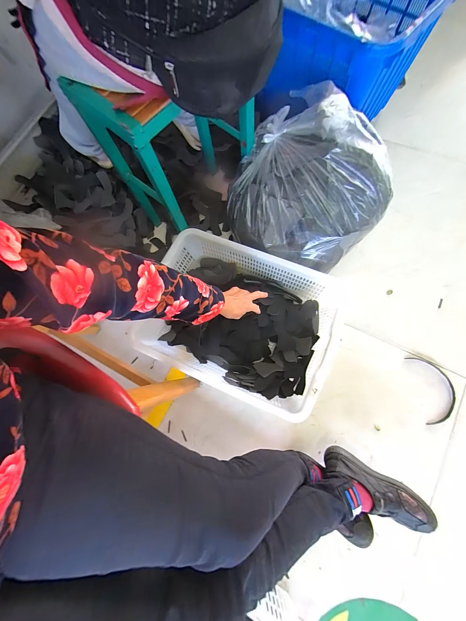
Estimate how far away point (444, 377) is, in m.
0.695
